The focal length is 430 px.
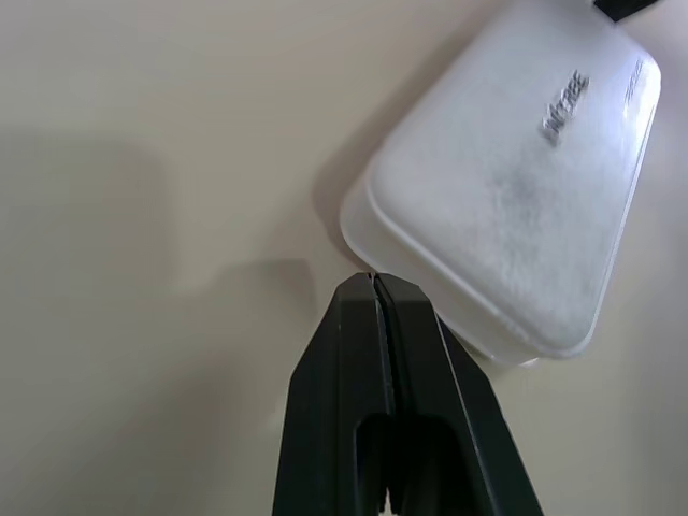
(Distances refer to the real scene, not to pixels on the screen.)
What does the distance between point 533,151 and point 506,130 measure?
0.011 m

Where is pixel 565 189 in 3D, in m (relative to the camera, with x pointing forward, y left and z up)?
(0.131, -0.069, 0.022)

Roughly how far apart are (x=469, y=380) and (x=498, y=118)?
0.095 m

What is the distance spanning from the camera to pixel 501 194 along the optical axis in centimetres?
12.0

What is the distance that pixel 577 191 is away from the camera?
13.3 centimetres

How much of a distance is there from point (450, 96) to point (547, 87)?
4.4cm

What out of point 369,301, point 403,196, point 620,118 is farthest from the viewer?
point 620,118

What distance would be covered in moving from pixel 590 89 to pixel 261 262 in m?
0.136

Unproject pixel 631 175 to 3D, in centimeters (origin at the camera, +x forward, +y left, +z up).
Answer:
(14.8, -10.1, 3.0)

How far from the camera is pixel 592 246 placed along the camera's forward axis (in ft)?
0.416

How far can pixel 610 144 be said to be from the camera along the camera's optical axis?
148 mm

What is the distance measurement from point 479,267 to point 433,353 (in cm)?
5.1

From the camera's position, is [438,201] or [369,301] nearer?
[369,301]

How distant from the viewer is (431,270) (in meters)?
0.110

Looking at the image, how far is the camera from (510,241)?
0.115 meters

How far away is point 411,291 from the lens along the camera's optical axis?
3.09 inches

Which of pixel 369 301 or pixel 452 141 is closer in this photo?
pixel 369 301

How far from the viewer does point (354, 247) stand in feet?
0.402

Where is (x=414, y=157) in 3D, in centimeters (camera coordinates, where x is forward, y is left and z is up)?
(11.4, -1.9, 2.7)

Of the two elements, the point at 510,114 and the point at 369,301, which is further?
the point at 510,114

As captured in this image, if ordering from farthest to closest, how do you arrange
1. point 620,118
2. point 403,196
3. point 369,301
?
point 620,118
point 403,196
point 369,301

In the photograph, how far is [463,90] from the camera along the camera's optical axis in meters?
0.129
